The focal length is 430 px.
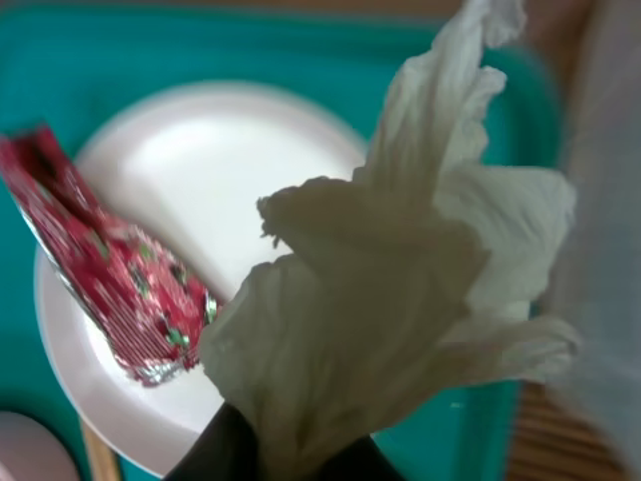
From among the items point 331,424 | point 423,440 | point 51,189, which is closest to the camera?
point 331,424

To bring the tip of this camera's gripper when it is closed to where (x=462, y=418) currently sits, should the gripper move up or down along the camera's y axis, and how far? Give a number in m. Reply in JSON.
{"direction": "down", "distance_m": 0.047}

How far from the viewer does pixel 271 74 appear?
0.687ft

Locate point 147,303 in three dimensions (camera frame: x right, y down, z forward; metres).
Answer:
(-0.081, 0.030, 0.198)

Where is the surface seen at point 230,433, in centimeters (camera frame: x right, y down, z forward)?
(-1.4, 3.0, 6.6)

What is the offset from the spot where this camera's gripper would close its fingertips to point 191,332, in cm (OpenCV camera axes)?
(-5.3, 0.9, 10.7)

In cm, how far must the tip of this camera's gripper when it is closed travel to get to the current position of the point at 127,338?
13.3

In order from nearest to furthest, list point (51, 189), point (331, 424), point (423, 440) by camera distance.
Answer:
point (331, 424)
point (51, 189)
point (423, 440)

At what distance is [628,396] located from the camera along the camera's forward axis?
0.190m

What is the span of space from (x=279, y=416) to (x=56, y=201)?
0.158m

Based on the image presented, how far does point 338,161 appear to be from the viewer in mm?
193

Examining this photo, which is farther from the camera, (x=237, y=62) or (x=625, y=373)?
(x=237, y=62)

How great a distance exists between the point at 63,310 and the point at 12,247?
0.058 metres

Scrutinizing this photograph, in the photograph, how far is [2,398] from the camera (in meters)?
0.236

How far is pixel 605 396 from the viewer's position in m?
0.191

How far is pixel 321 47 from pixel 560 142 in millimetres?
112

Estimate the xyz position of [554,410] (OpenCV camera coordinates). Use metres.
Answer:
(0.104, 0.076, 0.202)

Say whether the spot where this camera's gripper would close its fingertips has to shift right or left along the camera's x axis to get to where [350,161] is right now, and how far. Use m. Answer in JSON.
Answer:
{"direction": "right", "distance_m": 0.021}

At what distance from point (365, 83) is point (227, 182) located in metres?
0.080

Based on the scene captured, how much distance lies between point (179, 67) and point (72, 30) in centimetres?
6.5

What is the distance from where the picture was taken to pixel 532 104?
7.27 inches

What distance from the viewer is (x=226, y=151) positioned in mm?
207

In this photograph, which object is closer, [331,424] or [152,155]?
[331,424]

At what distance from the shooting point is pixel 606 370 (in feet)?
0.619

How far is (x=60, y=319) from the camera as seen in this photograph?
21.0 cm

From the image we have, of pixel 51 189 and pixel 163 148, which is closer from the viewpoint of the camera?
pixel 51 189

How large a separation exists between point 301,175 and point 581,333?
5.42 inches
